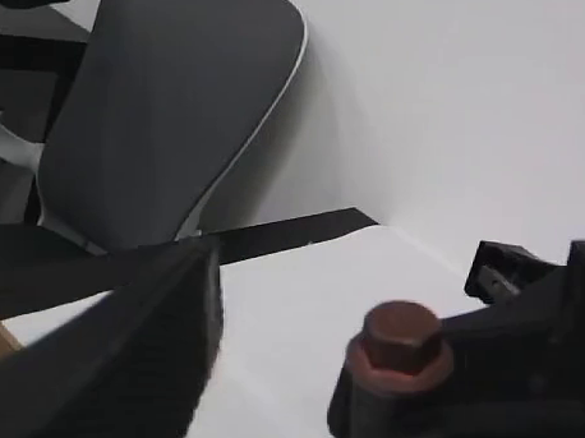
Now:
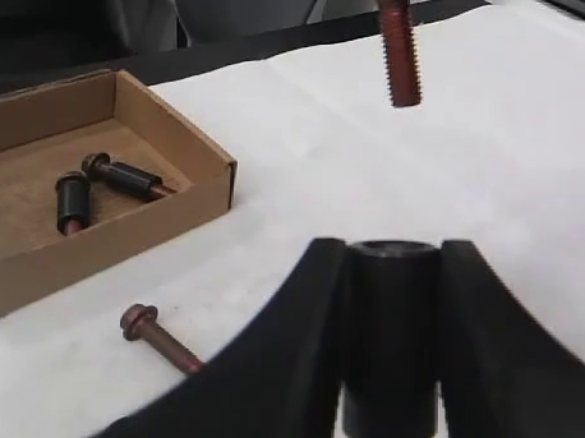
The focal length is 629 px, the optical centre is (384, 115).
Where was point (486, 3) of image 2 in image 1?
[373, 222]
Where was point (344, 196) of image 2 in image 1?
out of view
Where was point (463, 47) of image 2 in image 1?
[349, 275]
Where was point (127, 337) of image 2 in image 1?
out of view
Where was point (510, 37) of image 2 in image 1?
[393, 264]
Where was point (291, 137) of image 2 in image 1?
hidden
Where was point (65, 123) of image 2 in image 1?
out of view
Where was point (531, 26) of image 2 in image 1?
[413, 252]
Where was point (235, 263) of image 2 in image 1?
out of view
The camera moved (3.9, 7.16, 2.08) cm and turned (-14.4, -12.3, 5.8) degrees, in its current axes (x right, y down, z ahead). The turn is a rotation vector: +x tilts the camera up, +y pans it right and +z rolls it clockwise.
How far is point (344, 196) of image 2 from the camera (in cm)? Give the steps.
Same point in image 1: out of view, so can't triangulate
Estimated depth ≈ 46.0 cm
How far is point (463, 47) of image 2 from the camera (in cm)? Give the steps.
Same point in image 1: (349, 275)
Lens distortion: small
Corrected for the turn = (349, 275) rotated by (14.4, 12.3, -5.8) degrees = (493, 110)
Disparity in y = 110 − 47 = 63 px
Pixels from centre = 110 − 115 = -5 px
Depth = (focal length × move down − pixels from centre × move ahead) ÷ disparity = (629 × 7.16 − (-5) × 2.08) ÷ 63 = (4503.64 − (-10.4)) ÷ 63 = 4514.04 ÷ 63 = 71.7 cm
